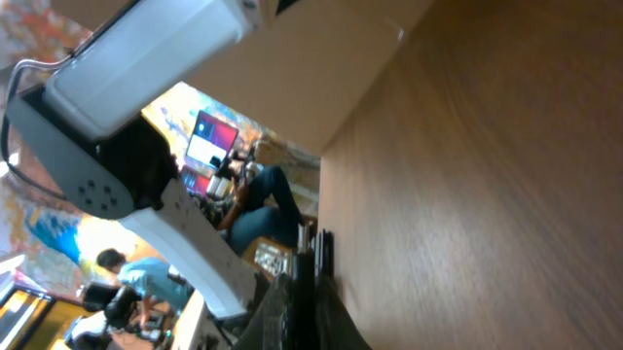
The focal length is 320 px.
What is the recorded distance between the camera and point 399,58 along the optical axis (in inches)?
28.04

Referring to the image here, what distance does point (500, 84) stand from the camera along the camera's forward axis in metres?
0.39

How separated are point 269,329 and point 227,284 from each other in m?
0.36

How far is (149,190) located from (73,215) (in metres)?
2.63

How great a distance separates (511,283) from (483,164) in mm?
137

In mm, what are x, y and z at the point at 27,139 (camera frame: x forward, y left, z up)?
(252, 227, 28)

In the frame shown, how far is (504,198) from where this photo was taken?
1.020 ft

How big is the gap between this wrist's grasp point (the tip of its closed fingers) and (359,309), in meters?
0.39

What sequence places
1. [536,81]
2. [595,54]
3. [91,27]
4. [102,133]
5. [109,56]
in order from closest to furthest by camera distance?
1. [109,56]
2. [102,133]
3. [595,54]
4. [536,81]
5. [91,27]

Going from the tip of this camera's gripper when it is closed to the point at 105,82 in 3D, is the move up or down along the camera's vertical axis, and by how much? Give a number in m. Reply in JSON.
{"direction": "up", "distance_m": 0.104}

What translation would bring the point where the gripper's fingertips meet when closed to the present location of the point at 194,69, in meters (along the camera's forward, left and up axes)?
(0.141, 0.086, 0.113)

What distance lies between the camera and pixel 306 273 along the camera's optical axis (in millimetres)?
88

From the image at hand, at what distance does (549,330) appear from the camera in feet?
0.75

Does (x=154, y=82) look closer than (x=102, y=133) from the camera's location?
Yes

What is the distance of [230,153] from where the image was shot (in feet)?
6.38

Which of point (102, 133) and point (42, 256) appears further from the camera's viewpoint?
point (42, 256)

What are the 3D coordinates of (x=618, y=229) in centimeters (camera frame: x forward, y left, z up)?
(21.9, -21.7, -3.9)

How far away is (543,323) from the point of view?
0.769 feet

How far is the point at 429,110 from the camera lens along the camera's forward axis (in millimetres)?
505

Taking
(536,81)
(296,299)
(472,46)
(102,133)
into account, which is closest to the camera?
(296,299)

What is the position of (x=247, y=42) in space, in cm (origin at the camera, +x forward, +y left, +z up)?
(72.3, 14.0, 30.3)

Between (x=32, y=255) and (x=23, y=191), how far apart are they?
0.59 metres

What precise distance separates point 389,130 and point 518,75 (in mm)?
254

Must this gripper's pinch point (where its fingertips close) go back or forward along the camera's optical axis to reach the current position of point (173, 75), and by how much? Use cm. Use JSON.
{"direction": "forward", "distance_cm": 14.1}

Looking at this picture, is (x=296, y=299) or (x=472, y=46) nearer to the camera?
(x=296, y=299)

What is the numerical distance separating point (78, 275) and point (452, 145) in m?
3.16

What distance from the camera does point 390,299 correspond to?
39.6 cm
